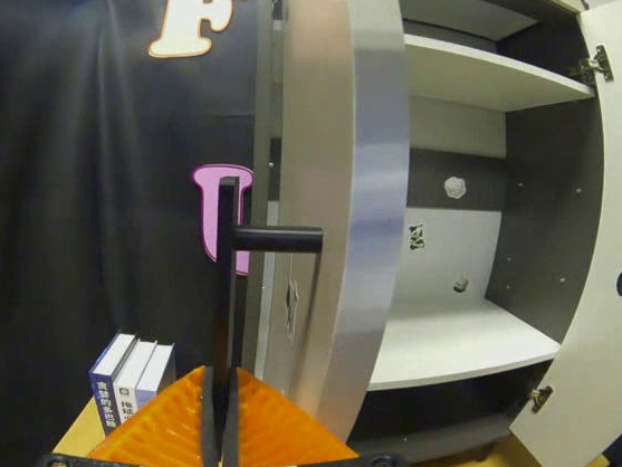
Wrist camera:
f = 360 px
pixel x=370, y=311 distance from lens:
0.103 m
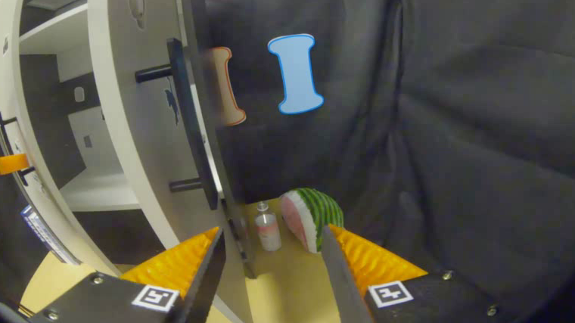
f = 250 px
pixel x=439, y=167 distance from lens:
0.632 m
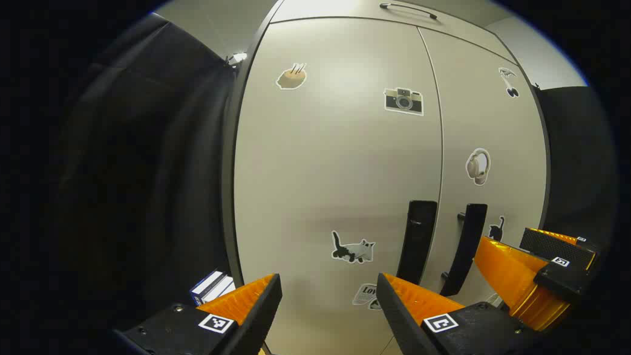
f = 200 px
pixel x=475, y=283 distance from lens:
0.183 m
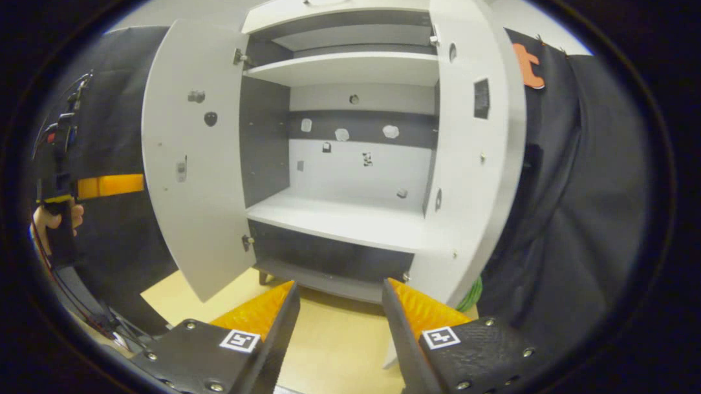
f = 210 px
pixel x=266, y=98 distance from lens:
0.459 m
